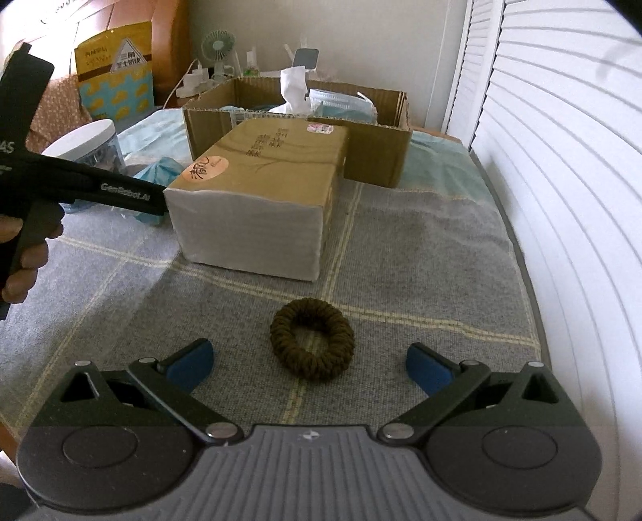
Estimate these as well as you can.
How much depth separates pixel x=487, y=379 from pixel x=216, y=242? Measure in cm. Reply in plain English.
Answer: Depth difference is 9.8 cm.
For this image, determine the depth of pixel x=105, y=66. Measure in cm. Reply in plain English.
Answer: About 54.3 cm.
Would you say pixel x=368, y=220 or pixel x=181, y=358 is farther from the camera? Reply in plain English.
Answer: Pixel x=368, y=220 is further.
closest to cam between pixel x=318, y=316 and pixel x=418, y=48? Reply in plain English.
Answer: Pixel x=318, y=316, I think.
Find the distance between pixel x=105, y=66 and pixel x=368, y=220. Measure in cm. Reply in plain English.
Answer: About 91.1 cm apart.
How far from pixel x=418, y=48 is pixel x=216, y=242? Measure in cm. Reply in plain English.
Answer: Roughly 92.0 cm.
